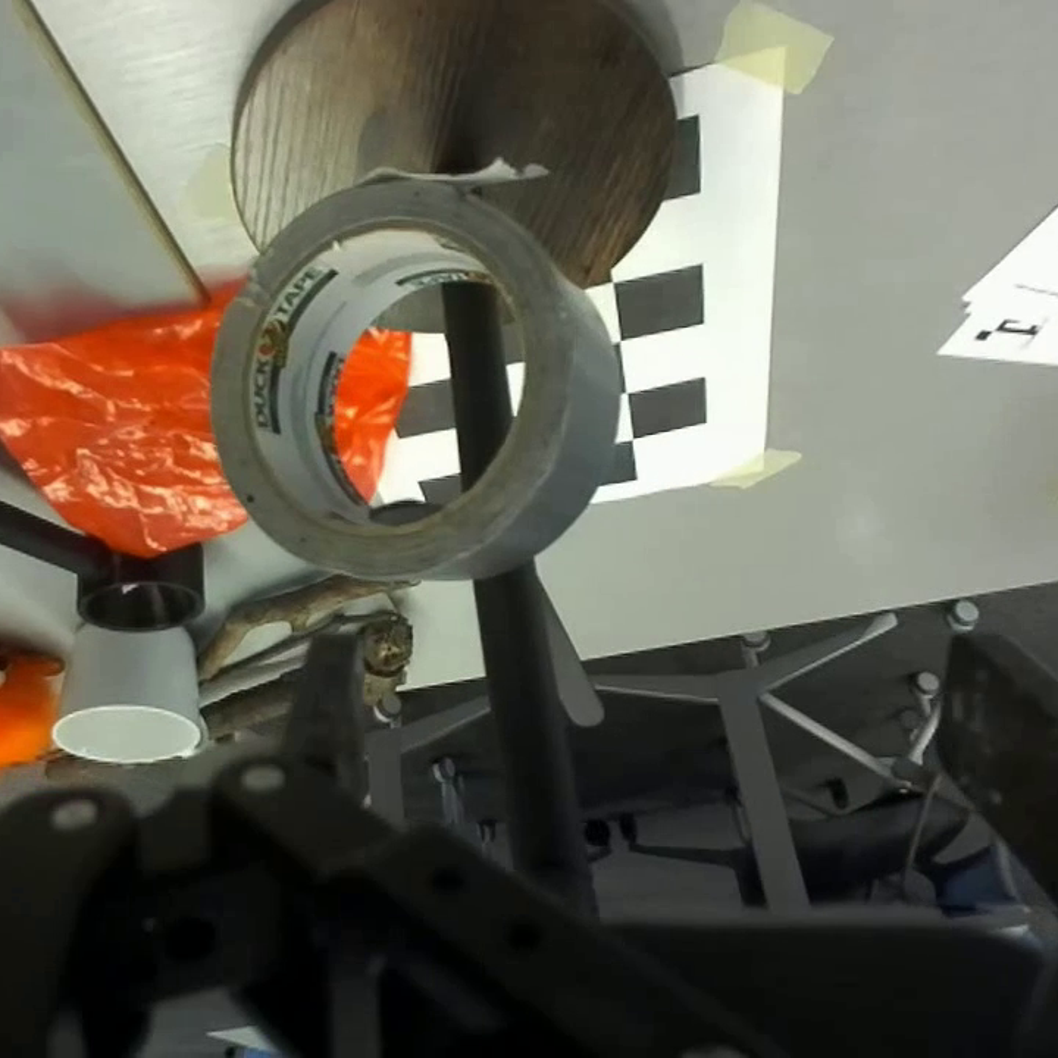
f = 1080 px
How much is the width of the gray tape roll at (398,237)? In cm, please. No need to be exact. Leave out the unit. 11
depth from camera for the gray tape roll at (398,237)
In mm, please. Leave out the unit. 279
